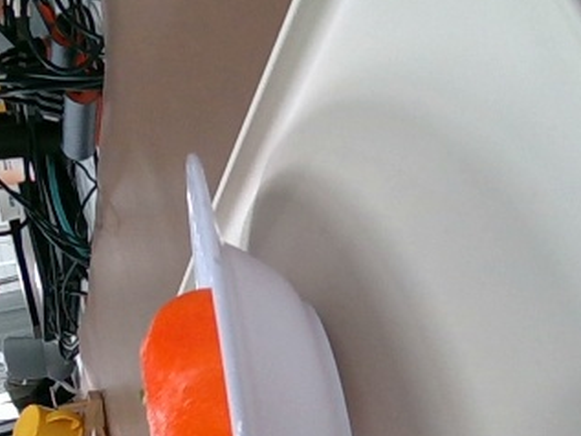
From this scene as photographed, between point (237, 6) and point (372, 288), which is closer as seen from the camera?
point (372, 288)

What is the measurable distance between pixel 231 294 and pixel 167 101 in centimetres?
24.9

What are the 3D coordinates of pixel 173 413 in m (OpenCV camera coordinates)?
(-0.039, 0.064, 0.229)

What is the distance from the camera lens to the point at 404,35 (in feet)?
0.636

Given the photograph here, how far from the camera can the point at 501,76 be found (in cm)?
16.2

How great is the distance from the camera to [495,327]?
0.577 ft

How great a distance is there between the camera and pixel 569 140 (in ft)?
0.481

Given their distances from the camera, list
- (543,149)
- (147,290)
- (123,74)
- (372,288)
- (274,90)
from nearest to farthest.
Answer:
(543,149)
(372,288)
(274,90)
(123,74)
(147,290)

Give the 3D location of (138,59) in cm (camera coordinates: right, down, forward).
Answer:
(-9.8, -10.1, 46.8)

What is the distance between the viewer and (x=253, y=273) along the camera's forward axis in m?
0.216

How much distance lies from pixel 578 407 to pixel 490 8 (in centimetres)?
9.2

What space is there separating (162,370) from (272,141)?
0.099 metres

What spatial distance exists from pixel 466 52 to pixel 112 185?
49.6 centimetres

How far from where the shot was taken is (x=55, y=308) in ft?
3.443

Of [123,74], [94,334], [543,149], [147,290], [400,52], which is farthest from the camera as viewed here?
[94,334]

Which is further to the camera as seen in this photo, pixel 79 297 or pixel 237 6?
pixel 79 297

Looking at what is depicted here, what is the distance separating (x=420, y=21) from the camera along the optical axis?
0.186 metres

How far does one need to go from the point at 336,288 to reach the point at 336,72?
0.246 ft

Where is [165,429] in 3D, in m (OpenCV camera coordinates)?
(-0.042, 0.071, 0.234)

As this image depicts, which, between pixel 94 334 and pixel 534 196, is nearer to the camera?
pixel 534 196

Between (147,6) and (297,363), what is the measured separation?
297 millimetres

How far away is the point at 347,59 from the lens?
8.77 inches

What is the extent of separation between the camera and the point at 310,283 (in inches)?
10.70
